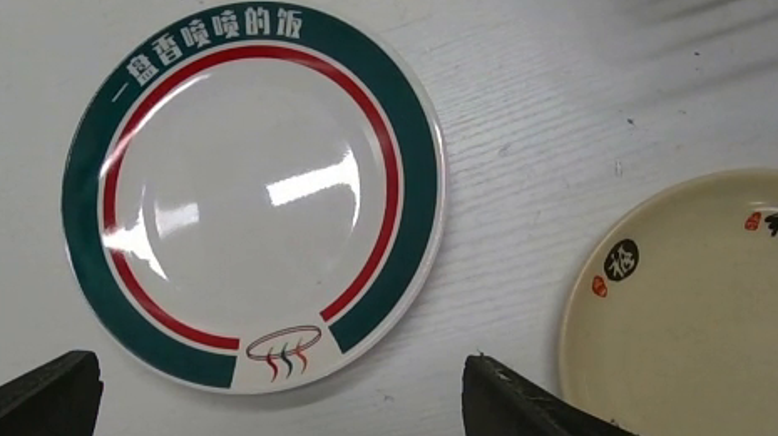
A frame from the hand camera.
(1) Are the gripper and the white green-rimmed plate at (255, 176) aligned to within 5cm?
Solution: No.
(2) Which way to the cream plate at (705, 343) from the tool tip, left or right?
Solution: Right.
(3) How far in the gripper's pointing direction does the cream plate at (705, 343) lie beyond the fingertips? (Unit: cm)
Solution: 7.6cm.
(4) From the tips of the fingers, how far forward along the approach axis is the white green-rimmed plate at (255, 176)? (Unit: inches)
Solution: 6.2in.
